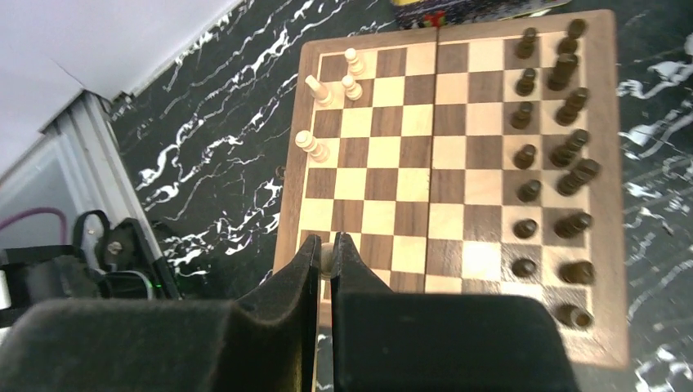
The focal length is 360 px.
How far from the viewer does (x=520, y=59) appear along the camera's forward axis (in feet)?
1.016

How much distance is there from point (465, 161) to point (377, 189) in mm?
80

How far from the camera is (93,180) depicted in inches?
18.85

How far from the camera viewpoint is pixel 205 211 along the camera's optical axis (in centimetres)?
40.9

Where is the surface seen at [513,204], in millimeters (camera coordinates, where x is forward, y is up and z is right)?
(287, -4, 135)

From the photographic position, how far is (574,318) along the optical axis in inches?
9.19

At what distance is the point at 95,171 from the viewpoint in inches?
18.97

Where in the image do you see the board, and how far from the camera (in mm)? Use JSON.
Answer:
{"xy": [413, 175], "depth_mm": 317}

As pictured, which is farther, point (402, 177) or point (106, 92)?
point (106, 92)

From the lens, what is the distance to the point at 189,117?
446mm

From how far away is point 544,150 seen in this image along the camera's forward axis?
28.9 cm

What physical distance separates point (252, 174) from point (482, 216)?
0.246 metres

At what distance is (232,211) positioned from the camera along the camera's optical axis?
0.397 metres

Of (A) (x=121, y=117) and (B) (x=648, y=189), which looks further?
(A) (x=121, y=117)

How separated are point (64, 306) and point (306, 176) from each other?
0.320 metres

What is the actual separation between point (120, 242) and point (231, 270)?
162 mm

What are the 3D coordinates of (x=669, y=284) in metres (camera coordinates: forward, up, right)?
(0.267, -0.065, 0.245)
